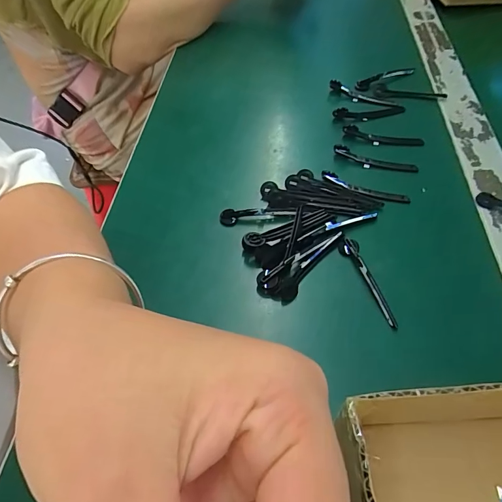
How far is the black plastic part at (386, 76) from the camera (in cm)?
40.9
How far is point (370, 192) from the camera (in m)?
0.30
